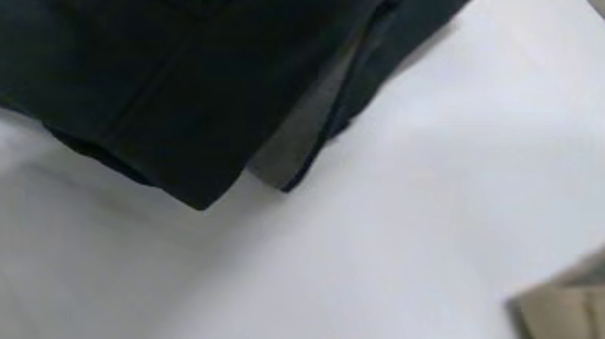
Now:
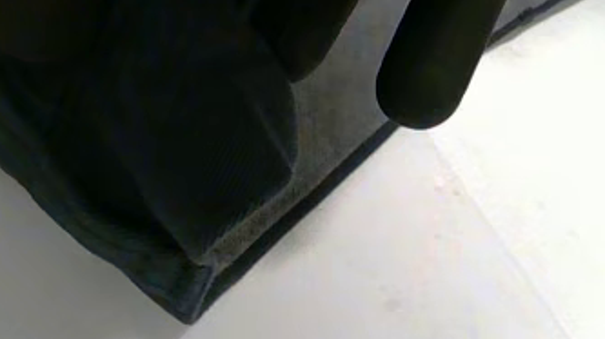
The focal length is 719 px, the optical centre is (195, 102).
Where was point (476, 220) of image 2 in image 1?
out of view
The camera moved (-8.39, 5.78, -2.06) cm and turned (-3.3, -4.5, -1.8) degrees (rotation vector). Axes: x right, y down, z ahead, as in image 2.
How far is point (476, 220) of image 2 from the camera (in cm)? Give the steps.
In image 1: out of view, so can't triangulate
Depth by eye ≈ 19.8 cm
